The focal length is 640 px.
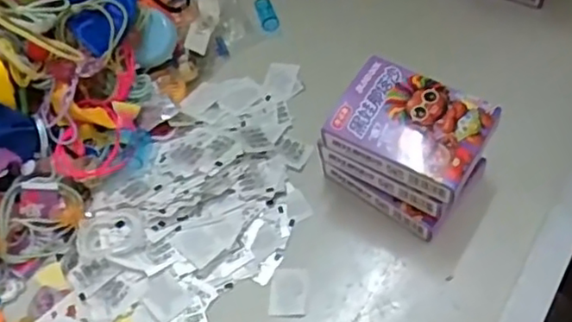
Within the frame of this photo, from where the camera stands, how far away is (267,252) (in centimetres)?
42.3

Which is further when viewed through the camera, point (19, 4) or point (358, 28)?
point (358, 28)

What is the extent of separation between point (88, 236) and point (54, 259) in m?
0.033

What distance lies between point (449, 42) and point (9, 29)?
33.1 cm

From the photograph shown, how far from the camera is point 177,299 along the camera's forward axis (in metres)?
0.408

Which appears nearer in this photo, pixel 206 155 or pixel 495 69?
pixel 206 155

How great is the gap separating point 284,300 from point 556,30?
1.070 ft

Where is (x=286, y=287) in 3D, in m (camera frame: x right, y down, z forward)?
(0.001, 0.081, 0.409)

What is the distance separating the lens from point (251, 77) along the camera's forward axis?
0.509 metres

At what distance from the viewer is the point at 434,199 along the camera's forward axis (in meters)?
0.375

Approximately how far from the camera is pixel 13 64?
1.424 feet

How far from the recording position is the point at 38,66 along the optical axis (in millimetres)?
455

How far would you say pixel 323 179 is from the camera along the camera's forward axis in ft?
1.475

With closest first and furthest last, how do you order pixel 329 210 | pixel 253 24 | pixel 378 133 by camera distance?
pixel 378 133 → pixel 329 210 → pixel 253 24

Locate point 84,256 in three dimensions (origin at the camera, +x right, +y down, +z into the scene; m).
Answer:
(-0.126, 0.061, 0.422)

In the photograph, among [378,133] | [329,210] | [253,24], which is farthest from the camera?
[253,24]

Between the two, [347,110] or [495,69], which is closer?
[347,110]

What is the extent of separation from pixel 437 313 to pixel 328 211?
0.335 ft

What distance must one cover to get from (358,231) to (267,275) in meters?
0.067

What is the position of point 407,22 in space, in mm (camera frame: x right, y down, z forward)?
(104, -118, 542)

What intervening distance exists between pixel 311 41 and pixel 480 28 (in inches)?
5.67

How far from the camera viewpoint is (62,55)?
0.448 meters

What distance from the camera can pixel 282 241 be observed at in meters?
0.426
